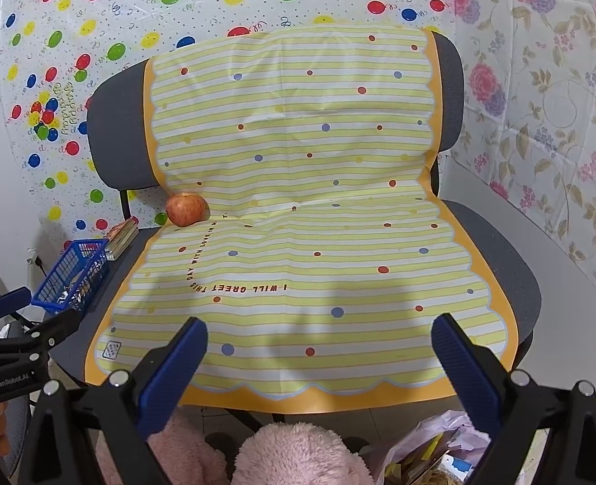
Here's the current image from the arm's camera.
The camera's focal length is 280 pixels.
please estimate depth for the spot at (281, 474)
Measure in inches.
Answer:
It's 8 in away.
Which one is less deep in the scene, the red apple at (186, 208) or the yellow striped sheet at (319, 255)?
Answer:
The yellow striped sheet, I think.
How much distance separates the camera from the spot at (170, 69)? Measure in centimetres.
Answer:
43 cm, roughly.
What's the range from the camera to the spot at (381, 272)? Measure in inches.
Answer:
Maybe 15 in.
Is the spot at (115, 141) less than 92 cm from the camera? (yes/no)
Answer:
yes
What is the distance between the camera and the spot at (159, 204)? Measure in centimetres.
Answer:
The depth is 73 cm.
